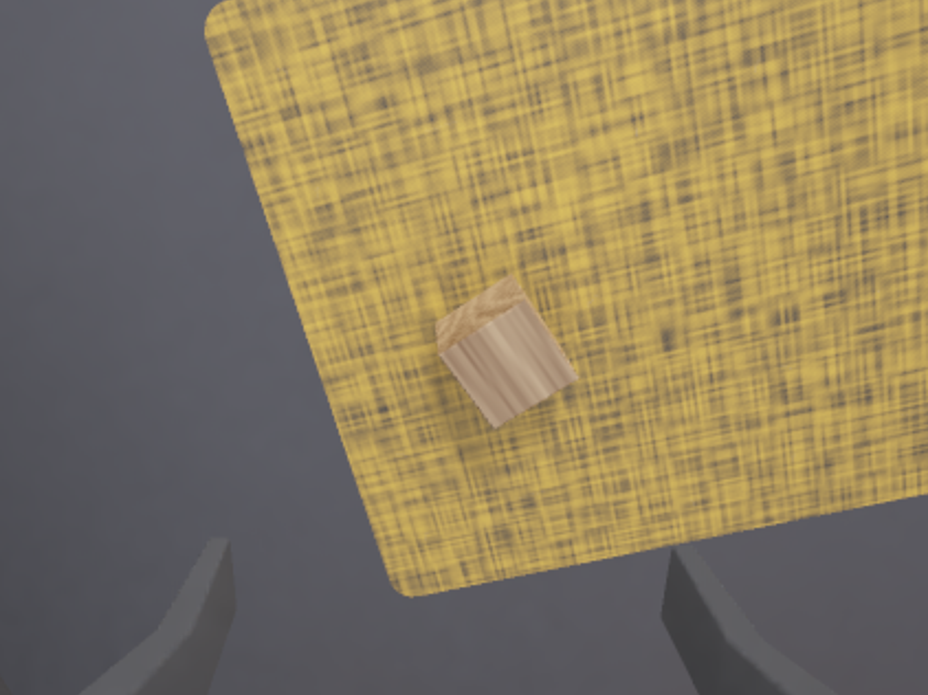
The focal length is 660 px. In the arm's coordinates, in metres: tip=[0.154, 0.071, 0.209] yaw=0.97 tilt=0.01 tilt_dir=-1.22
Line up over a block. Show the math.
Block: pixel (502, 352)
Where the gripper would land: (430, 340)
Offset right in the picture ≈ 0.023 m
Offset up in the picture ≈ 0.009 m
Picture right, in the arm's axes = (cos(yaw), sin(yaw)) = (cos(0.97), sin(0.97)) = (0.565, 0.825)
Picture up, in the arm's axes = (-sin(yaw), cos(yaw)) = (-0.825, 0.565)
Move = offset right × picture right + offset up × picture up = 0.023 × (0.565, 0.825) + 0.009 × (-0.825, 0.565) = (0.006, 0.024) m
Goal = tip + move = (0.154, 0.071) + (0.006, 0.024) = (0.160, 0.095) m
Length of the move = √(0.006² + 0.024²) = 0.025 m
Lined up to begin with (within 0.02 m)? 0.025 ≥ 0.02, so no
